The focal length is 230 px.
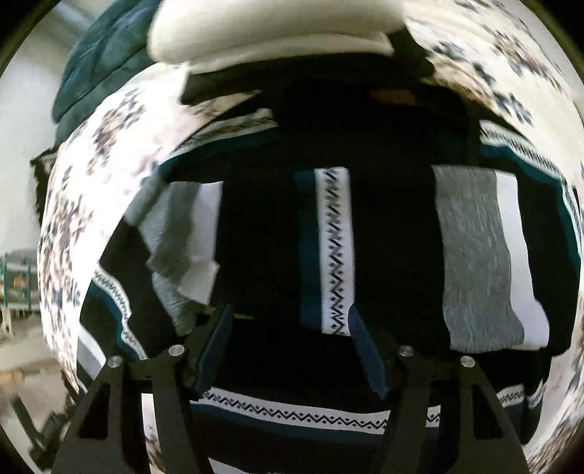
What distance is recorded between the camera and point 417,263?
0.137 metres

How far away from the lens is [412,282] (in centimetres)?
13.6

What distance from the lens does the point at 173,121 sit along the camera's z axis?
0.792 feet

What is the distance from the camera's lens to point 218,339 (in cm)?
9.1

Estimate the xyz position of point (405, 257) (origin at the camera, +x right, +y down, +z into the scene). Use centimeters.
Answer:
(8.0, 0.7, 13.9)

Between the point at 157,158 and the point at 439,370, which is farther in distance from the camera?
the point at 157,158

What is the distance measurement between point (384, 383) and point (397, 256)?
0.317 ft

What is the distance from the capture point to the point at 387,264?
139 mm

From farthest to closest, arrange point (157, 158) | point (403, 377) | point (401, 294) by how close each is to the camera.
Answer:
point (157, 158), point (401, 294), point (403, 377)

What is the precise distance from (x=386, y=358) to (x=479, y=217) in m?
0.154

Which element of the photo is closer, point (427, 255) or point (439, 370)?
point (439, 370)

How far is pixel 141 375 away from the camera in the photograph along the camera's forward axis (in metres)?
0.060

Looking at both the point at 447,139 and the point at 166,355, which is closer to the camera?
the point at 166,355

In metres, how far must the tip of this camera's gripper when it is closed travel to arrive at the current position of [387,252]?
0.074

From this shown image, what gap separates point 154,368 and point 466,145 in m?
0.276

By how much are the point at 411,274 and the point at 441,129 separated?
14.7 cm

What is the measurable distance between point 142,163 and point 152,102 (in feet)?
0.449

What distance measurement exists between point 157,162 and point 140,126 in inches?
4.68

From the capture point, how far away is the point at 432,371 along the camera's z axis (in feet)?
0.201

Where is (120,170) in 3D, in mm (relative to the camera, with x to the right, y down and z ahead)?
(-258, -118, 261)

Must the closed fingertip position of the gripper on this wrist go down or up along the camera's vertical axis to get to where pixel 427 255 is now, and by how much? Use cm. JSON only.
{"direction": "up", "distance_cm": 3.0}

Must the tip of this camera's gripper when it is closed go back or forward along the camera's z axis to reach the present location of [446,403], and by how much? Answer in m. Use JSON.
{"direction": "back", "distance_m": 0.076}

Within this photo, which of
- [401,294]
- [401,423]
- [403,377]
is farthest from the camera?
[401,294]

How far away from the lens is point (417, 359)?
0.218 ft

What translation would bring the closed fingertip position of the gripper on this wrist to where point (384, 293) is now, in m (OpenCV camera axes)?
(0.062, -0.006, 0.007)

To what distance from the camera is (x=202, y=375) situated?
2.64 inches

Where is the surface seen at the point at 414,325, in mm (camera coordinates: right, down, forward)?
(85, 53, 130)
